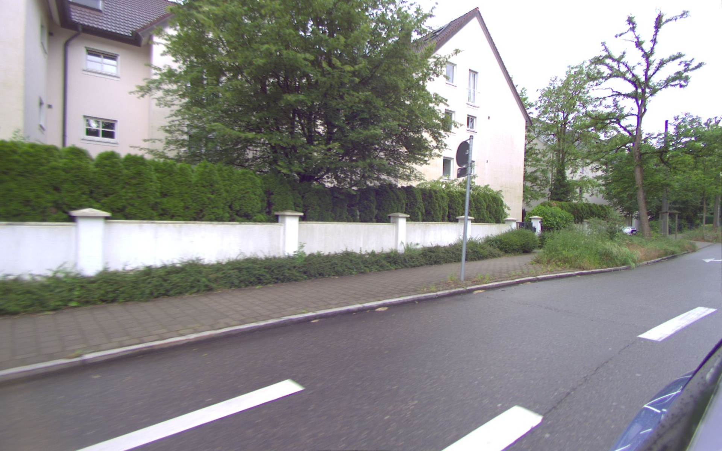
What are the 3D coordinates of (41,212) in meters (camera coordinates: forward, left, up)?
(6.08, 5.12, 0.14)

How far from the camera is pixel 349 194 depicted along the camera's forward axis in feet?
35.5

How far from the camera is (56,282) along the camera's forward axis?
219 inches

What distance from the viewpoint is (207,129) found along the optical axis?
899 centimetres

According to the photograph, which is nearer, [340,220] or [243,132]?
[243,132]

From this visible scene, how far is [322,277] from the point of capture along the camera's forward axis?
834 centimetres

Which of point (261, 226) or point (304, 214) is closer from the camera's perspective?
point (261, 226)

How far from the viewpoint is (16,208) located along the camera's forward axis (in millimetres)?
5842

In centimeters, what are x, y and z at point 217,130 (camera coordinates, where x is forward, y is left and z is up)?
(815, 302, 191)

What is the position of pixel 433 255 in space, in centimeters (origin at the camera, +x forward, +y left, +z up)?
(1136, -236, -100)

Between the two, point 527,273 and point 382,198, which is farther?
point 382,198

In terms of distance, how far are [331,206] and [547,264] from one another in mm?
6704

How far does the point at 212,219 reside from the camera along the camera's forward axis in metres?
7.96

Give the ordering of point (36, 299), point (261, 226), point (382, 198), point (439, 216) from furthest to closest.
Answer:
1. point (439, 216)
2. point (382, 198)
3. point (261, 226)
4. point (36, 299)

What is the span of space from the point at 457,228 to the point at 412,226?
2497mm

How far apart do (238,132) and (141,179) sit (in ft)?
7.06

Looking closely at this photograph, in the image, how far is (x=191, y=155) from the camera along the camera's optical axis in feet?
35.0

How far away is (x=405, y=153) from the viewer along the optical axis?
11.4 meters

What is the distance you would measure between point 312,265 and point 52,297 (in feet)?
15.0

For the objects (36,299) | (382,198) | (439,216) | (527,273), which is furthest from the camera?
(439,216)

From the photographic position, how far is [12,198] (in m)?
5.81

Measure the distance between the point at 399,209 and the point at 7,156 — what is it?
9.19 m

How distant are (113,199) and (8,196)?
1.39 m
